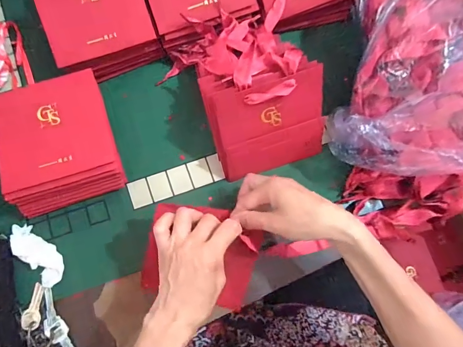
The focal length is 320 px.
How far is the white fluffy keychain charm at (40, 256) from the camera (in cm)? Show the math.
Edge pixels: (11, 226), (61, 279)
Actual span ≈ 10.1 cm
Span in the image = sqrt((61 - 11)^2 + (279 - 226)^2) = 73 px
Distance = focal length * actual span / span in the image = 320 * 10.1 / 73 = 44.3 cm
